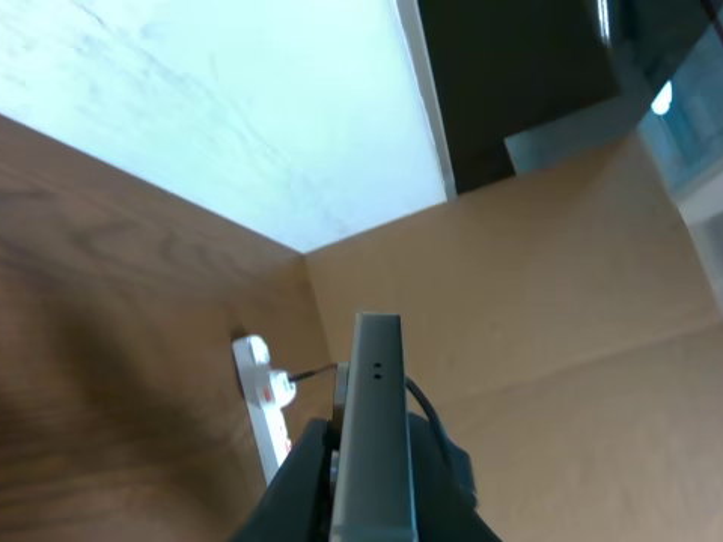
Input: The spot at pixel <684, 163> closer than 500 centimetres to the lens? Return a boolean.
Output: True
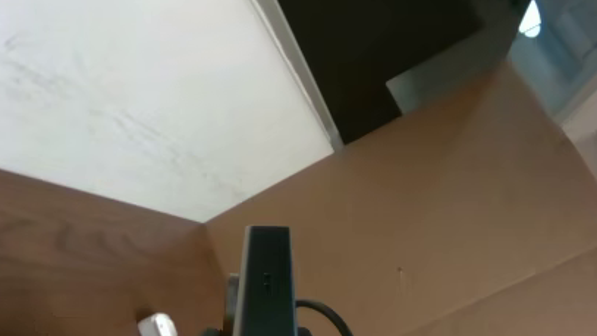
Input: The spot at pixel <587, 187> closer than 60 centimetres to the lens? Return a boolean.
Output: False
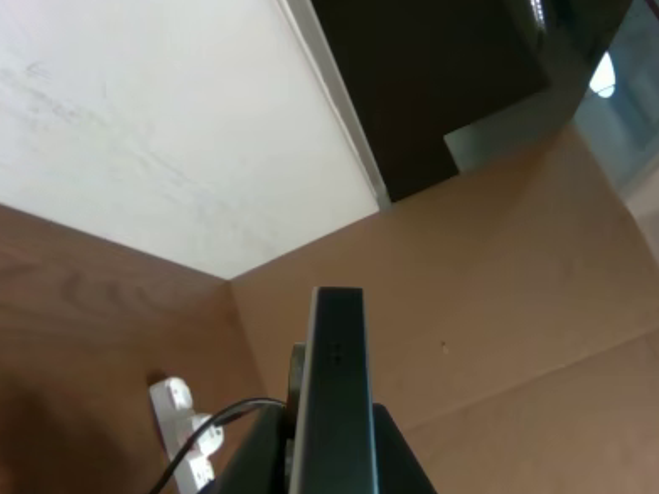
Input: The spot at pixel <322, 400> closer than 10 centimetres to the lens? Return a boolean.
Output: True
